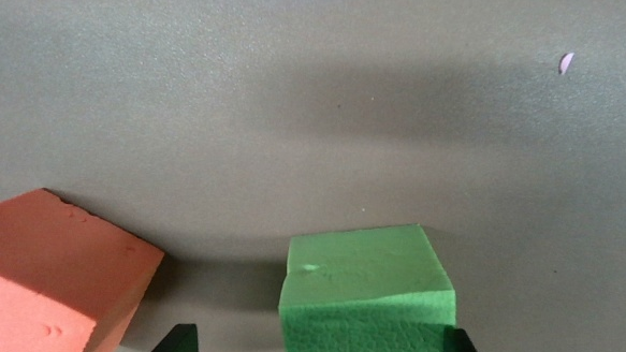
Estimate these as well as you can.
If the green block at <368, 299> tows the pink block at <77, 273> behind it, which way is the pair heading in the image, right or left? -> Right
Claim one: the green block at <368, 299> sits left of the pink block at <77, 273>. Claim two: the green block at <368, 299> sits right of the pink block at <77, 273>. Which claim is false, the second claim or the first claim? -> The first claim
